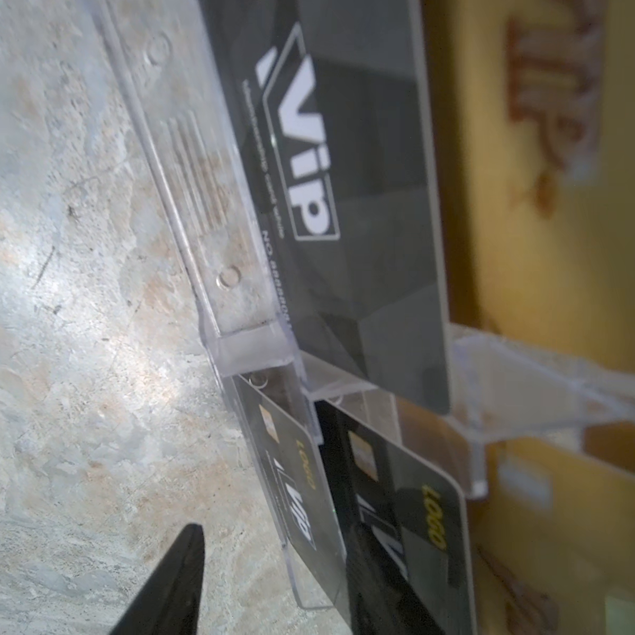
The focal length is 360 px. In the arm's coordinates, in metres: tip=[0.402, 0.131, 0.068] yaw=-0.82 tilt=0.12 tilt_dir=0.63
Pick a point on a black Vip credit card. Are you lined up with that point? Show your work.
Black Vip credit card: at (319, 64)
Going straight down, the gripper lands at: (271, 444)
Offset right in the picture ~ 0.007 m
Offset up in the picture ~ 0.098 m
Picture right, in the arm's axes = (cos(yaw), sin(yaw)) = (cos(-0.82), sin(-0.82)) = (0.682, -0.731)
Picture up, in the arm's axes = (-sin(yaw), cos(yaw)) = (0.731, 0.682)
Move = offset right * picture right + offset up * picture up = 0.007 * (0.682, -0.731) + 0.098 * (0.731, 0.682) = (0.076, 0.062) m
Target = tip + move = (0.402, 0.131) + (0.076, 0.062) = (0.478, 0.193) m
Distance to move = sqrt(0.076**2 + 0.062**2) = 0.098 m
Lined up (within 0.02 m)? 0.098 >= 0.02, so no
